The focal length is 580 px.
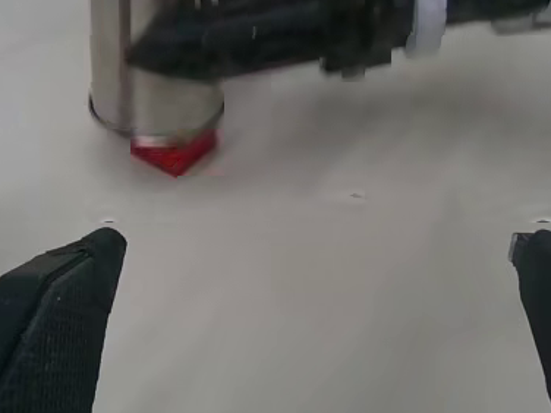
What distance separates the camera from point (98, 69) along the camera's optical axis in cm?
25.1

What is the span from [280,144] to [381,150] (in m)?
0.051

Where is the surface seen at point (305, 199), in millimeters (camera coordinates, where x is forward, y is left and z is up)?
(269, -14, 3)

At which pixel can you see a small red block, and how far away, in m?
(169, 154), 0.271 m

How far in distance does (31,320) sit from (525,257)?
0.251 ft

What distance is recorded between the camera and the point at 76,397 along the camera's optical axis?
0.079 meters

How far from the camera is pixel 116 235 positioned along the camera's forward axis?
103 millimetres

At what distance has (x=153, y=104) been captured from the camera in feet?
0.824

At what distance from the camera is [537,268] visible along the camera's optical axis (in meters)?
0.092

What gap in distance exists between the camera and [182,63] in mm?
224

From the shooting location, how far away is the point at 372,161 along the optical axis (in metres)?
0.283

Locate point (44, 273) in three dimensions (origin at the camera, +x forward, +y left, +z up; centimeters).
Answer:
(7.7, 3.1, -0.9)

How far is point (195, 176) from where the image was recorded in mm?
280

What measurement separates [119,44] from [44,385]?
0.192m

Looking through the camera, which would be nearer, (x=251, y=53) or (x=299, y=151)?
(x=251, y=53)

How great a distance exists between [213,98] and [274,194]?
5.3 centimetres
